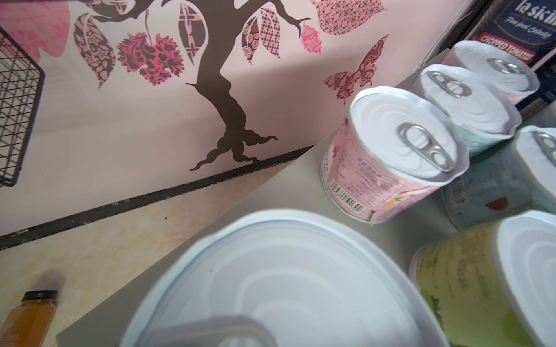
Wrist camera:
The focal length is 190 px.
- Going by depth from the camera, is the spot at <367, 14> the nearer one relative to the spot at <197, 324>? Return a boolean.
- False
- So how far away from us is the spot at <449, 169> in this picture? (Unit: inches) Use a full sentence.
- The spot at <449, 169> appears at a camera distance of 4.3 in.
- Nearer to camera: the spot at <124, 71>, or the spot at <232, 98>? Use a full sentence.
- Comparing the spot at <124, 71> with the spot at <232, 98>, the nearer to the camera is the spot at <124, 71>.
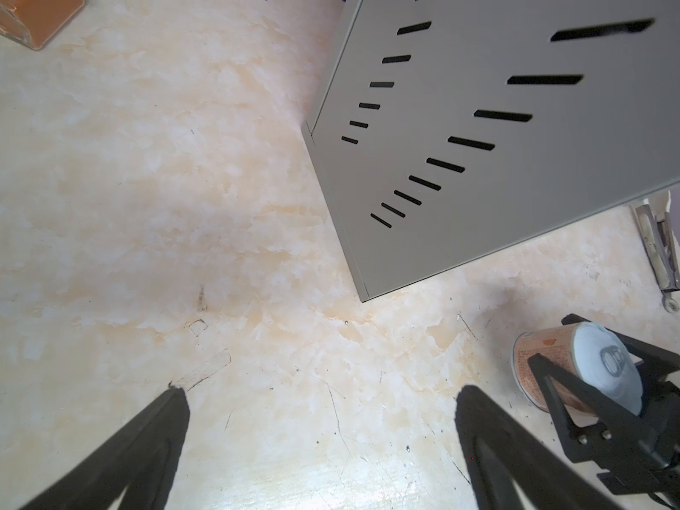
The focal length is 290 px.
- Going by depth from the camera, is the spot at <428, 480> the nearer one relative to the spot at <149, 258>? Return a boolean.
- False
- So how far away from us is the short can at <557, 344> in this picture? (Unit: inches) Use a full sentence.
- The short can at <557, 344> appears at a camera distance of 11.1 in.
- Nearer to camera: the spot at <133, 129>, or the spot at <139, 341>? Use a full sentence.
- Comparing the spot at <133, 129> with the spot at <139, 341>, the nearer to the camera is the spot at <139, 341>.
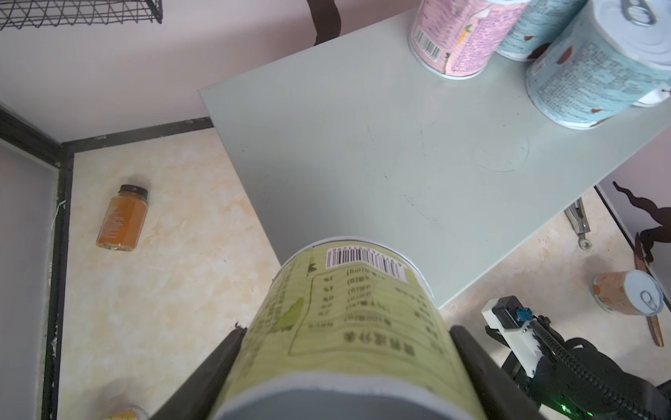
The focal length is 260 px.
- Going by depth from the camera, is the tabletop at <370, 142> the nearer one relative to the amber bottle at <123, 218>? Return a boolean.
- True
- So how far away from us is the spot at <460, 32> in this picture? (Unit: inches) Use a full sentence.
- The spot at <460, 32> appears at a camera distance of 7.2 in.
- Nearer to camera: the spot at <39, 249>, or the spot at <233, 92>? Use a full sentence.
- Comparing the spot at <39, 249> with the spot at <233, 92>, the nearer to the camera is the spot at <233, 92>.
